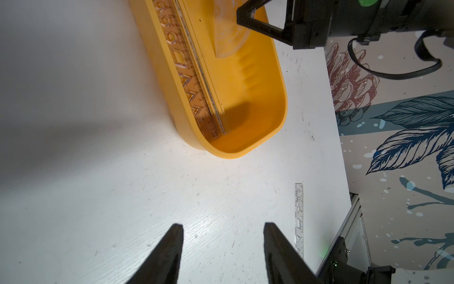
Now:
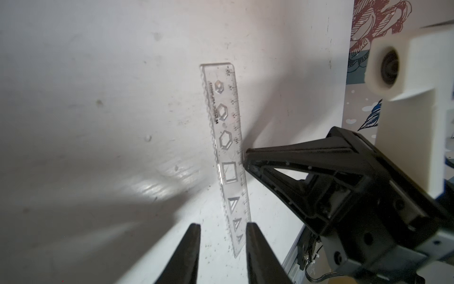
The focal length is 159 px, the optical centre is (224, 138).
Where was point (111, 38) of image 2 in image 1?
[184, 204]
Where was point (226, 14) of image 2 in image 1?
[225, 167]
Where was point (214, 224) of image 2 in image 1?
[229, 274]
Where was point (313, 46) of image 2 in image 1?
[289, 139]
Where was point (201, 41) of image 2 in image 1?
[214, 185]
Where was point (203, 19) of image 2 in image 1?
[214, 176]
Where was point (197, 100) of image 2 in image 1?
[214, 211]
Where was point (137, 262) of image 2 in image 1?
out of view
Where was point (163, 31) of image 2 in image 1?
[199, 191]
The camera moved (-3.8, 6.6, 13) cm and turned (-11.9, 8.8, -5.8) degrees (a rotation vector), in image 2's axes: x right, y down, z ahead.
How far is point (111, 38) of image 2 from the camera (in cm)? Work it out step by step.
In image 1: (184, 204)
Lens distortion: small, but non-square pixels can throw off triangulation
Depth ≈ 6.5 cm
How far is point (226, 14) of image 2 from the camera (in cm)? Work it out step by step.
In image 1: (225, 167)
Lens distortion: small, but non-square pixels can throw off triangulation
Depth ≈ 10.7 cm
